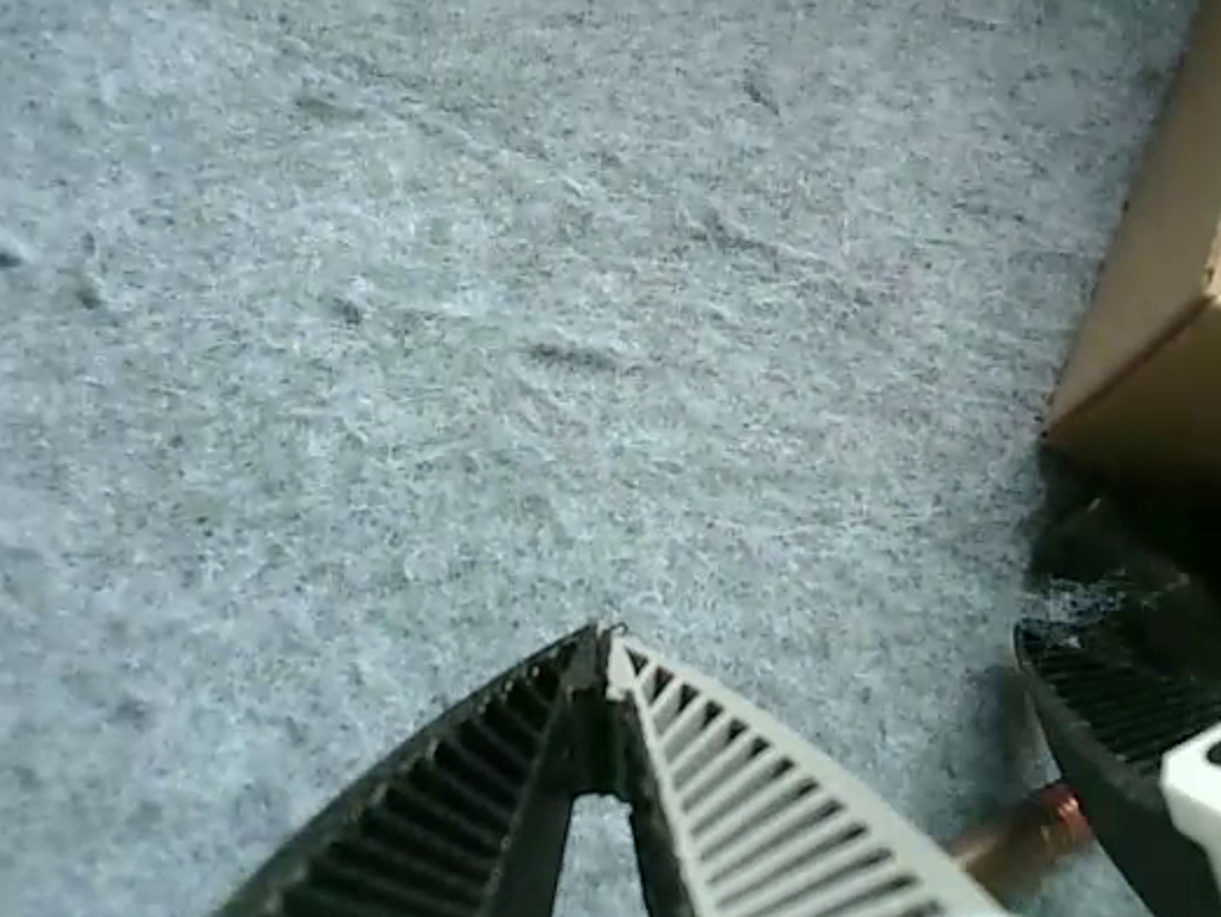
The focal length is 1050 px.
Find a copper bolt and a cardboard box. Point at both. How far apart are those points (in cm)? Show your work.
Copper bolt: at (1011, 850), depth: about 15.7 cm
Cardboard box: at (1205, 382), depth: about 15.7 cm
Difference in the image plane: about 7.5 cm
Depth difference = 15.7 - 15.7 = 0.0 cm
Straight-line distance = sqrt(difference in the image plane^2 + depth difference^2) = sqrt(7.5^2 + 0.0^2) = 7.5 cm
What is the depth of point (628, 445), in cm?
18.1
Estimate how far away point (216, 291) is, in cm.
18.1
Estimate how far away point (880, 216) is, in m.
0.21
